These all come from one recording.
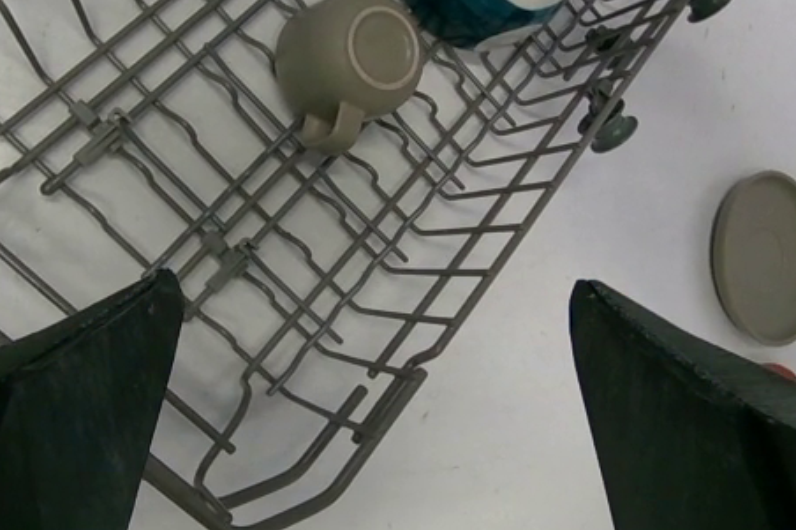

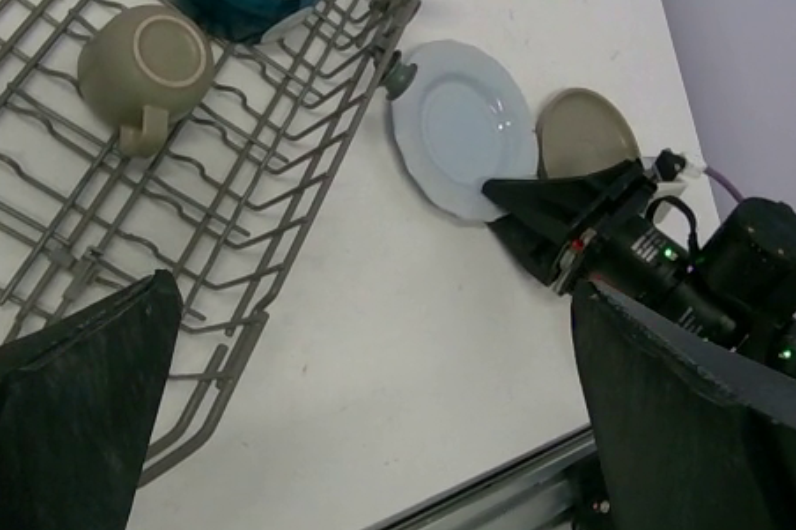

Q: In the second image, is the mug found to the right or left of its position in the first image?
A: left
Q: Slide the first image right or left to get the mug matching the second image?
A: left
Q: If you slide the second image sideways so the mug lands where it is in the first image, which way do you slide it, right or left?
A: right
